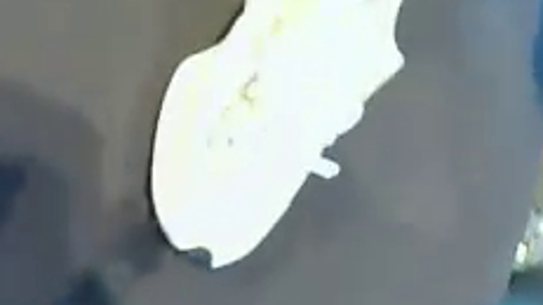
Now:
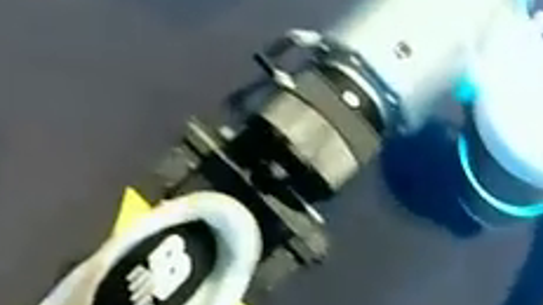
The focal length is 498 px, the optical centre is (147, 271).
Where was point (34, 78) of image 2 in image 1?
out of view
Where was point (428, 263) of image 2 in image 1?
[476, 0]
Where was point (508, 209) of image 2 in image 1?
out of view
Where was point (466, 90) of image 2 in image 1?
out of view
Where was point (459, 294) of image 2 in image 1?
[503, 26]
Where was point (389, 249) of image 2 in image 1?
out of view
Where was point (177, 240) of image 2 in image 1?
out of view
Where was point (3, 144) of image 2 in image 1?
out of view
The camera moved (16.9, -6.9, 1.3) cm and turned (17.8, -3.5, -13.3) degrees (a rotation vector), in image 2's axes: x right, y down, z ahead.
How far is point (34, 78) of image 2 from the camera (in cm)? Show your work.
Match in image 1: out of view, so can't triangulate
Estimated depth ~ 38.6 cm
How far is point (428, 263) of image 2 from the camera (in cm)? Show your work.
Match in image 1: (476, 0)
Lens distortion: too large to triangulate
Estimated depth ~ 42.6 cm
